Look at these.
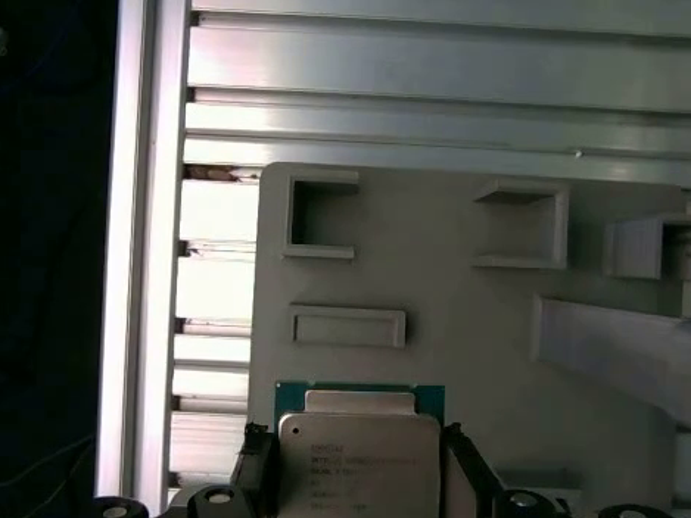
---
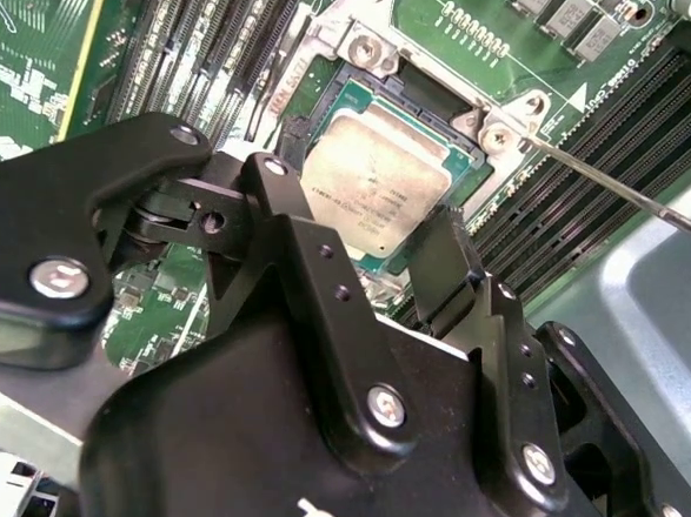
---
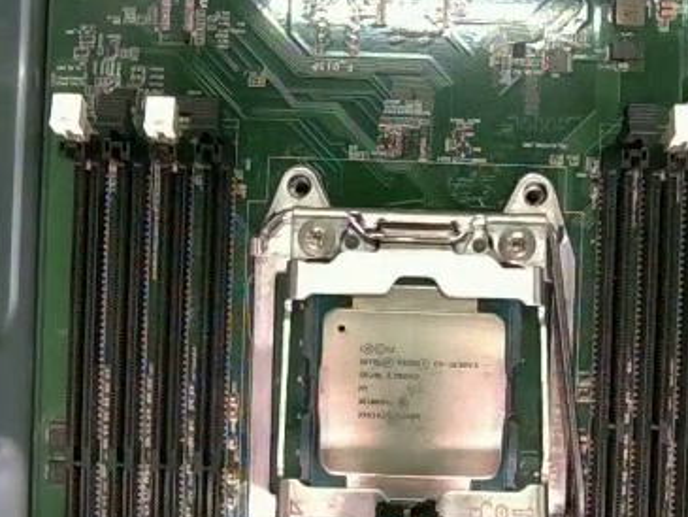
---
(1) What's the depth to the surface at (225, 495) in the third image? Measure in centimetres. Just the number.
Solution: 18.0
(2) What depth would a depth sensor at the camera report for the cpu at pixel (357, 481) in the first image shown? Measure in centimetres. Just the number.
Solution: 15.0
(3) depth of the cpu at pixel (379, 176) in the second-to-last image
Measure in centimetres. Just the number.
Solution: 14.3
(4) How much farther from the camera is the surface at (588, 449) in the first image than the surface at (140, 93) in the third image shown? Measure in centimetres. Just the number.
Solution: 11.6
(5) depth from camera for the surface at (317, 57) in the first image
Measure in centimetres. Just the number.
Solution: 30.1
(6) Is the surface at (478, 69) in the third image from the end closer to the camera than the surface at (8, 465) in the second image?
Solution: no
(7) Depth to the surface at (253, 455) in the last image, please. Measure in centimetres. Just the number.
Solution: 17.9
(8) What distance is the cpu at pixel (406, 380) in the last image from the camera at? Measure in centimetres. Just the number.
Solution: 17.1
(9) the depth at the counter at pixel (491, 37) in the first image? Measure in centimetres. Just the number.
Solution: 30.5
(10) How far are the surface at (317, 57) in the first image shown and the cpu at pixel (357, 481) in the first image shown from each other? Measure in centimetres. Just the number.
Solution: 22.2
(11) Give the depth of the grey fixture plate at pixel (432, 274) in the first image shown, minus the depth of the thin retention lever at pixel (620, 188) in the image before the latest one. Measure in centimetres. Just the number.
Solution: 18.8
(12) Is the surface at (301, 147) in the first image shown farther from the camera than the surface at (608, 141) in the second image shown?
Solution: yes
